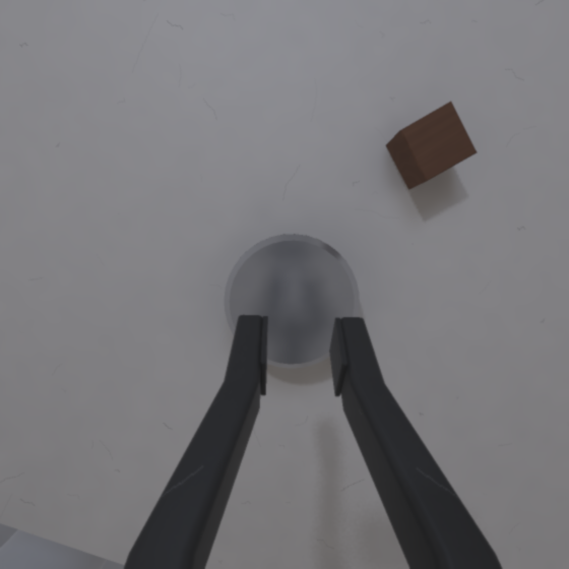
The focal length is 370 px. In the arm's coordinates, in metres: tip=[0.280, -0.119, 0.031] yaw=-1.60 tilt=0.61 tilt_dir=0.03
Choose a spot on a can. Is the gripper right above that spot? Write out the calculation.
Can: pixel (293, 296)
Where the gripper would land if lowered straight down: (295, 298)
Gap right in the image: about -0.002 m
Gap up in the image: about 0.001 m
Image right, in the arm's axes = (cos(yaw), sin(yaw)) = (cos(-1.60), sin(-1.60)) = (-0.029, -1.000)
Image up, in the arm's axes = (-sin(yaw), cos(yaw)) = (1.000, -0.029)
Move = gap right * image right + gap up * image up = -0.002 * (-0.029, -1.000) + 0.001 * (1.000, -0.029) = (0.001, 0.002) m
New position = tip + move = (0.280, -0.119) + (0.001, 0.002) = (0.281, -0.117) m
Length of the move = sqrt(0.001^2 + 0.002^2) = 0.002 m
Lined up (within 0.02 m)? 0.002 < 0.02, so yes
